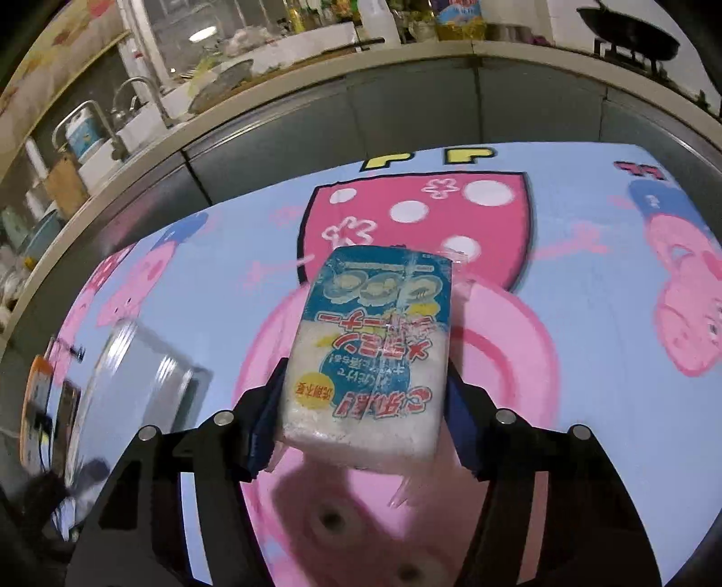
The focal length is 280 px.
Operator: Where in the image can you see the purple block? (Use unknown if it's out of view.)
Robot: unknown
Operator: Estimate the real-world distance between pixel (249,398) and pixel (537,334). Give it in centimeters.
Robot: Roughly 13.7 centimeters.
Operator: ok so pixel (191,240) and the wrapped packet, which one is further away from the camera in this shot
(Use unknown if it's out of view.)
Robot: Pixel (191,240).
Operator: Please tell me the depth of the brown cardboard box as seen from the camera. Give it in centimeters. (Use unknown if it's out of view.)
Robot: unknown
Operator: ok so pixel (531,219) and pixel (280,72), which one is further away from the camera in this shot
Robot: Pixel (280,72).
